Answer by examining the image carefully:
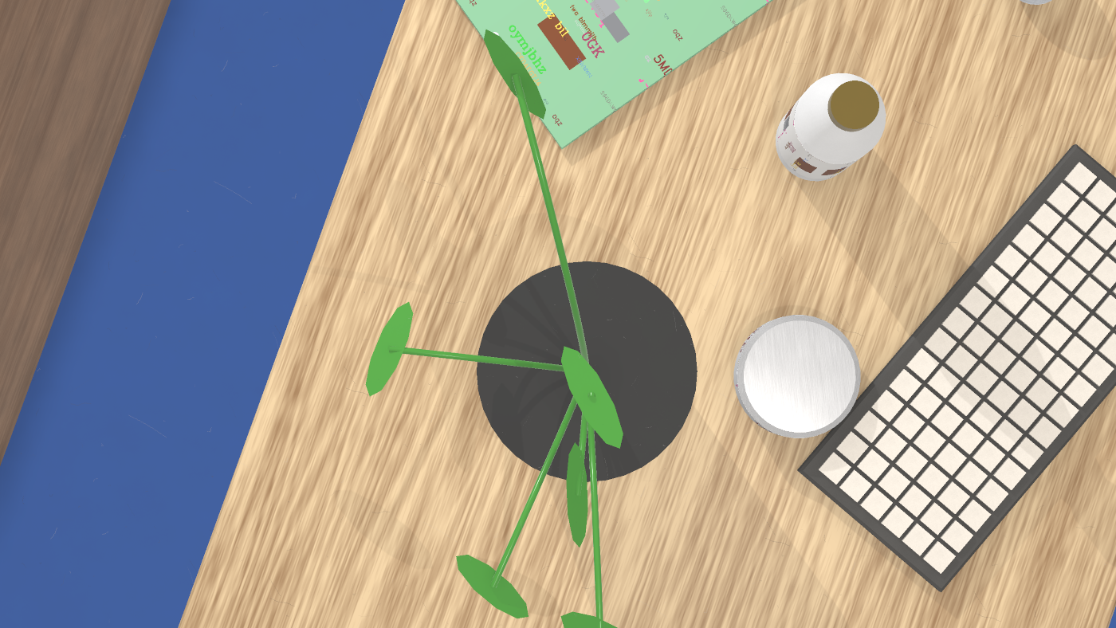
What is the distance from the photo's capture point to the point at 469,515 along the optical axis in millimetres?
1361

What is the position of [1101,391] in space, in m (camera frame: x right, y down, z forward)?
(0.379, 0.054, 1.350)

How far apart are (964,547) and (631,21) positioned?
0.43 m

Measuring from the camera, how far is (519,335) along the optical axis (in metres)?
1.24

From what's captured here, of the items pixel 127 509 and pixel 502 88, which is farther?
pixel 127 509

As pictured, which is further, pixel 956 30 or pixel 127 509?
pixel 127 509

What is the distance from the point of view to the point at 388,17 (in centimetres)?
206.7

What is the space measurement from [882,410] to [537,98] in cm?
44.4

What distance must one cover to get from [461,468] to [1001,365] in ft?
1.26

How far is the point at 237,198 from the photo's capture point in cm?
206.0

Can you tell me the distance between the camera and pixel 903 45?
1.37 m

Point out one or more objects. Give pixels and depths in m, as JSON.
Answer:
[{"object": "can", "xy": [797, 376], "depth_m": 1.329}]

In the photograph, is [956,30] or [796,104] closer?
[796,104]

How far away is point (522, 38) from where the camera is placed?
1363 millimetres

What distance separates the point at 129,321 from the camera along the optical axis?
2.06 metres

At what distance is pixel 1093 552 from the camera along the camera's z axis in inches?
53.55

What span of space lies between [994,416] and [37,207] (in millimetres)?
967

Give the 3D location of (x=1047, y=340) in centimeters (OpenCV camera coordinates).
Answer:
(34.1, 1.9, 134.8)
